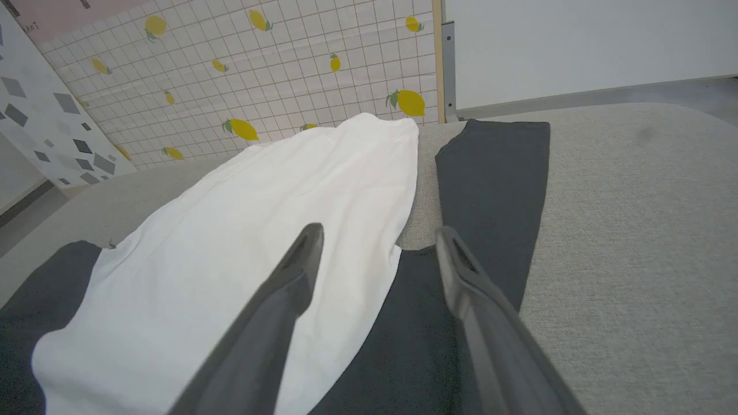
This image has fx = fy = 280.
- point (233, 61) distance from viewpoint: 85 cm.
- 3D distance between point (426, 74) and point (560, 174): 65 cm.
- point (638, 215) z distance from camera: 22 cm.
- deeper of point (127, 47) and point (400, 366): Point (127, 47).
